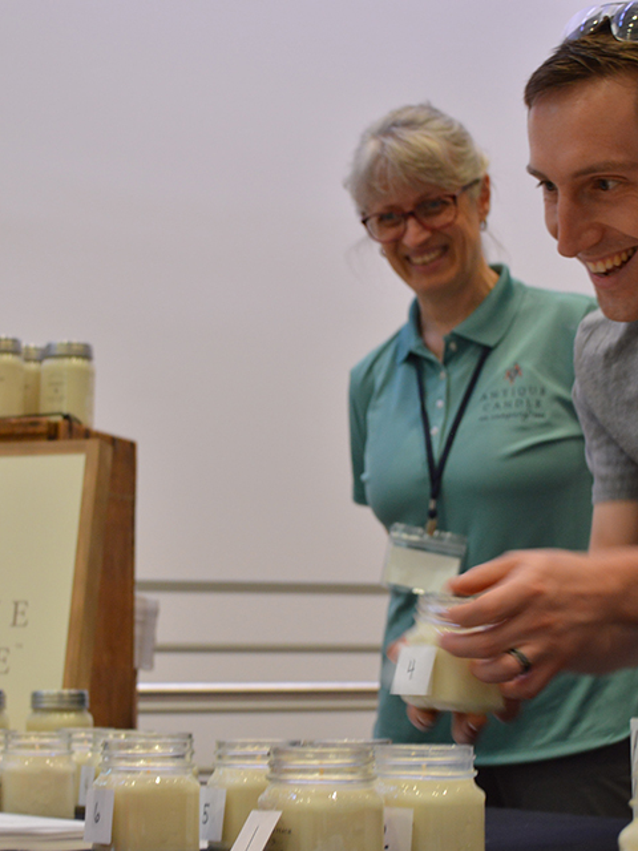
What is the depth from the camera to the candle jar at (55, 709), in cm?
175.9
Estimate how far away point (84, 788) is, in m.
1.42
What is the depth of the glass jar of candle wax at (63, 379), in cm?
227.7
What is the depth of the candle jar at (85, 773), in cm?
144.9
